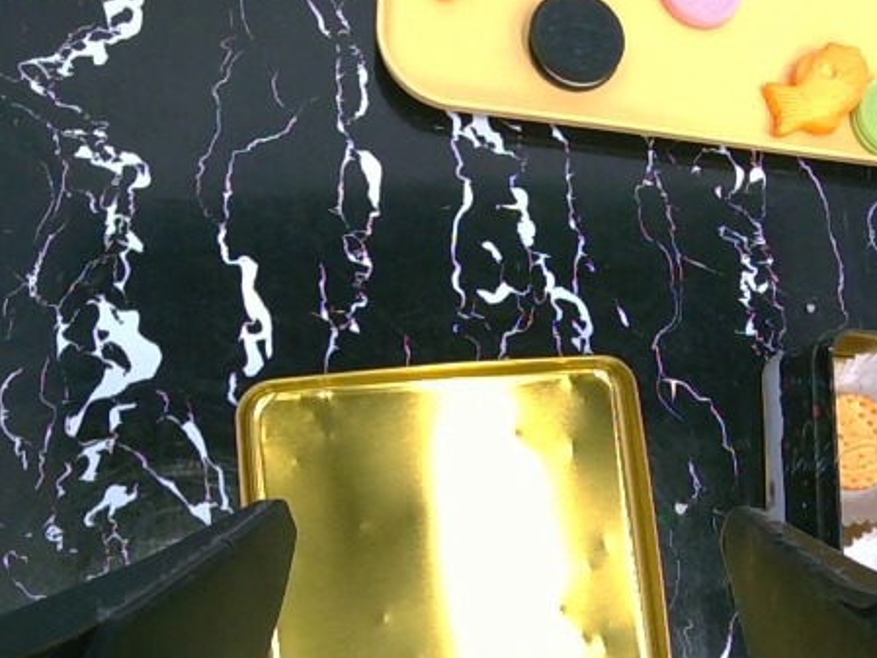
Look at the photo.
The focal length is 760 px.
* **gripper proximity winner the tray located at [473, 623] vs the orange fish located at [831, 81]:** The tray.
